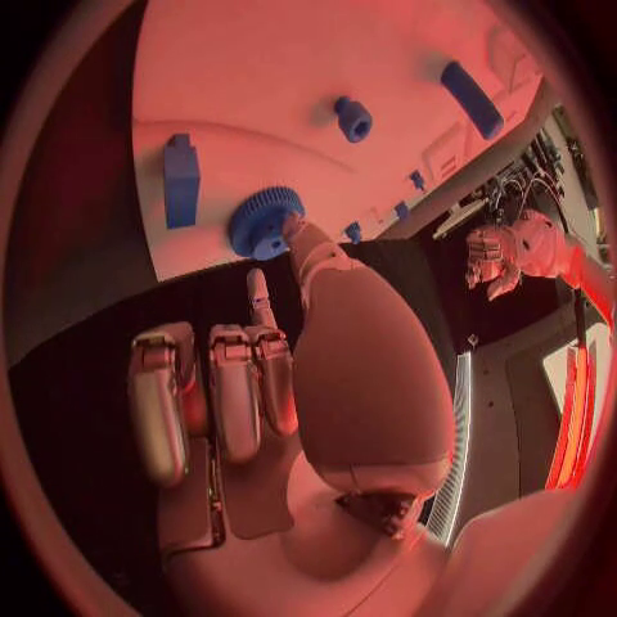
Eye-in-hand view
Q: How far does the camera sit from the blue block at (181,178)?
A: 4 centimetres, roughly.
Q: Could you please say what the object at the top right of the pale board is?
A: A blue cylindrical rod.
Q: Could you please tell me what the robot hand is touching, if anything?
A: The robot hand's thumb appears to be touching a round blue gear.
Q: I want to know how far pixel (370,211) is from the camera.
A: The camera is 21 centimetres from pixel (370,211).
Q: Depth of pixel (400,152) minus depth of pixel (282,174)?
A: Pixel (400,152) sits 2 centimetres further back.
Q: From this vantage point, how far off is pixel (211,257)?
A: The depth is 13 centimetres.
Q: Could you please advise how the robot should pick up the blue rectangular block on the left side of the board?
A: Grip it gently by its two opposite flat sides, then lift it straight away from the board.
